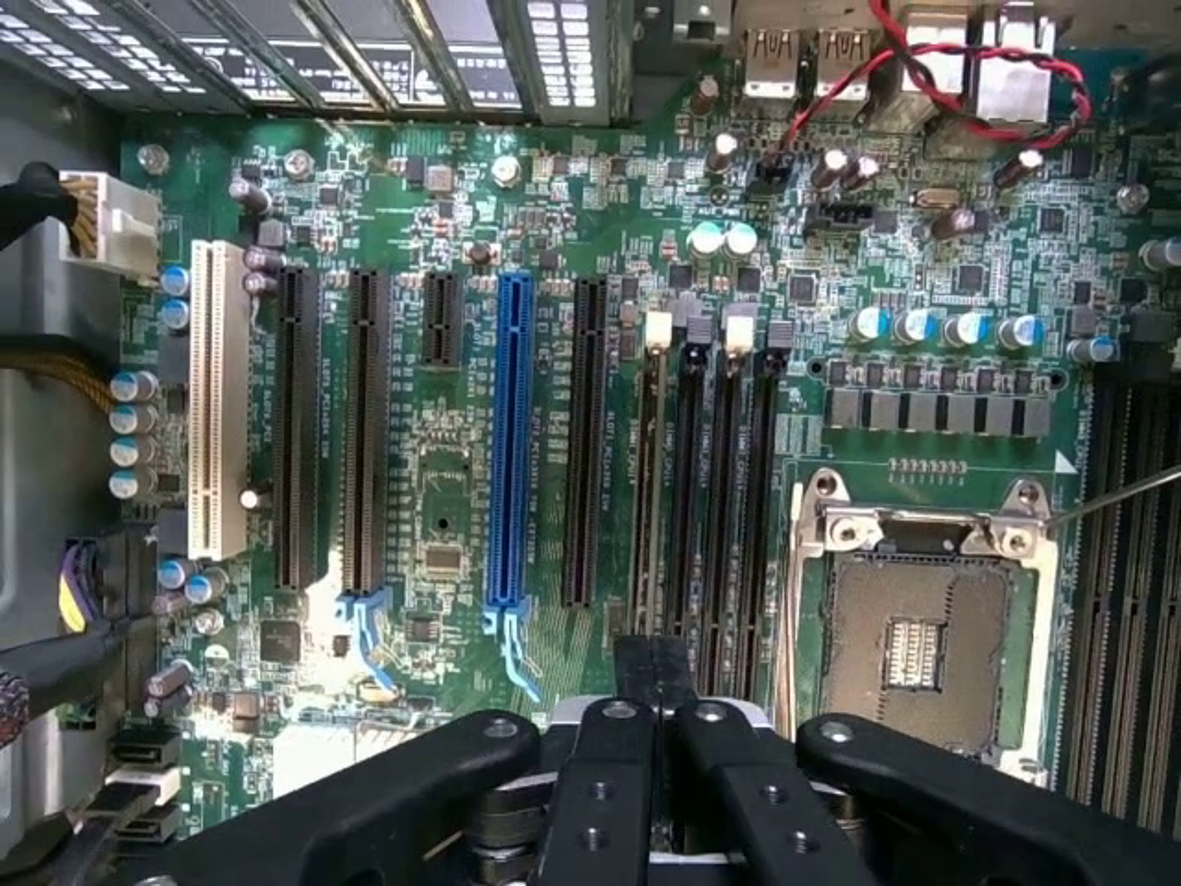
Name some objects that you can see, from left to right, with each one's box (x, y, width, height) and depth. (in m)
white power connector: [59, 170, 102, 114]; 0.184 m
green motherboard: [122, 90, 1046, 742]; 0.202 m

